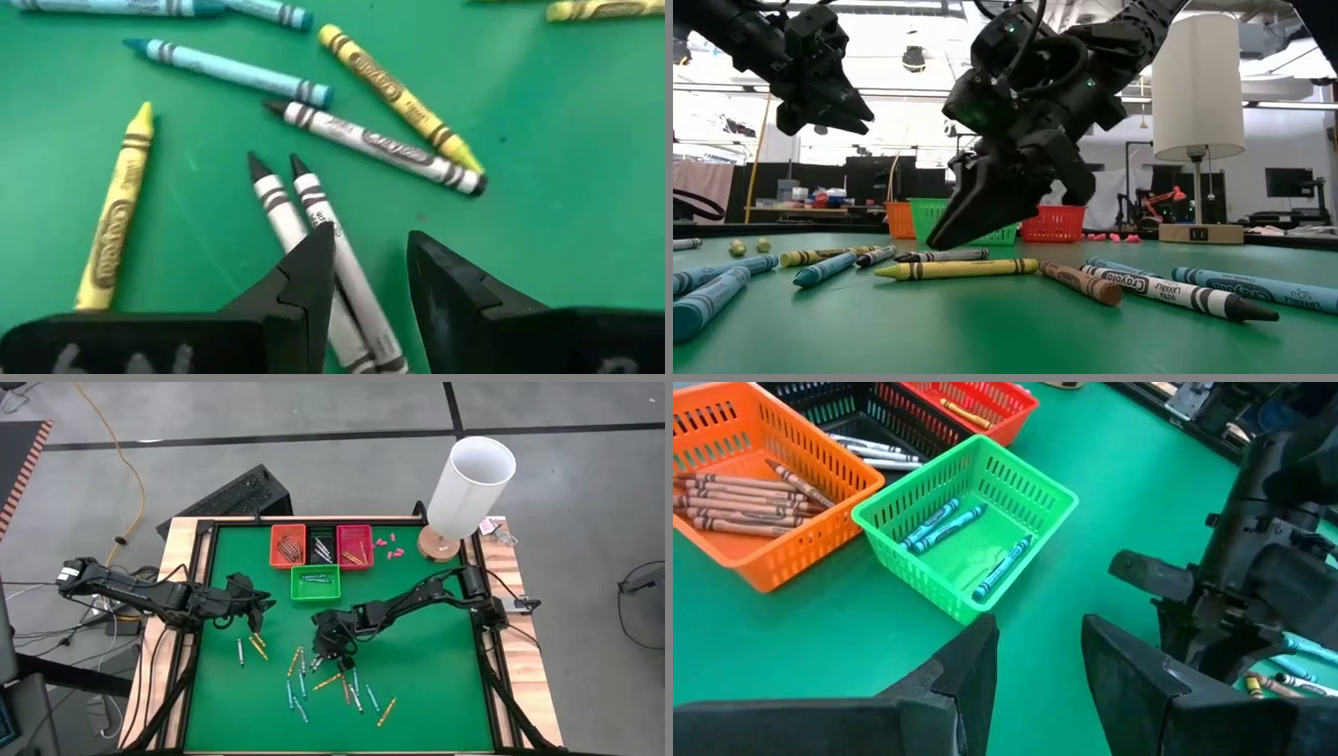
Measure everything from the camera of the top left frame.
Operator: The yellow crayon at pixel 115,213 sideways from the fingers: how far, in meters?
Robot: 0.084 m to the left
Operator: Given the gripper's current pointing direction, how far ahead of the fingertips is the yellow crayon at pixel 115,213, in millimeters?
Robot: 6 mm
